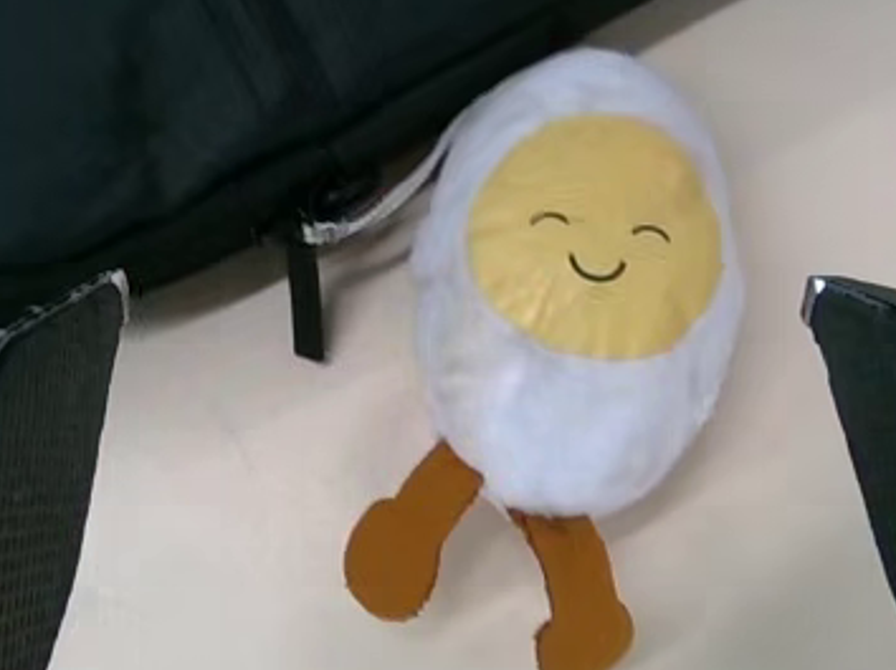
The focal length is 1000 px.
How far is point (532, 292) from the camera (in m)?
0.18
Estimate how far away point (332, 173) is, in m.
0.20
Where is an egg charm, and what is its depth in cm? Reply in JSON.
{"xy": [575, 271], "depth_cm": 17.7}
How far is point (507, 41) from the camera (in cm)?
20.7
